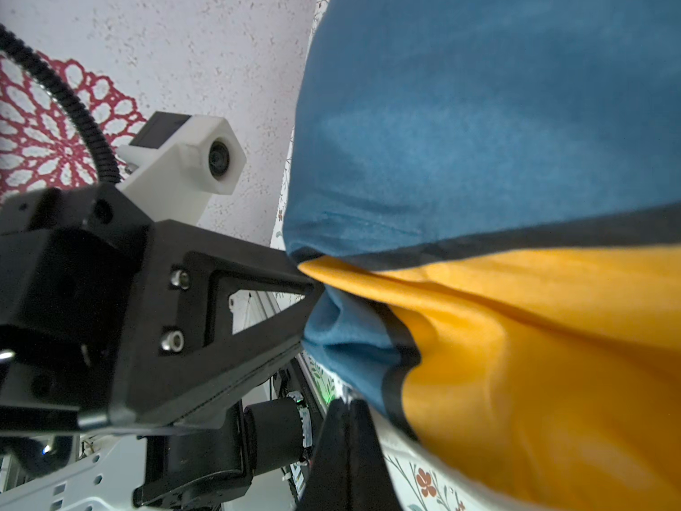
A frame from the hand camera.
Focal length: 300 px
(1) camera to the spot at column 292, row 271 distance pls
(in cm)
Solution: 12.1 centimeters.
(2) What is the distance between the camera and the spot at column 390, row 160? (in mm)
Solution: 69 millimeters.
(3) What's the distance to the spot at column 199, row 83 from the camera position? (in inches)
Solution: 17.1 inches.
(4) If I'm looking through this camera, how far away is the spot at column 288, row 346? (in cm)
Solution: 10.8 centimeters.
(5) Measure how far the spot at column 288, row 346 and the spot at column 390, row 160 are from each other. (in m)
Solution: 0.071 meters.
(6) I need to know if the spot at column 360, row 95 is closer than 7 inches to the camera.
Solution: Yes.
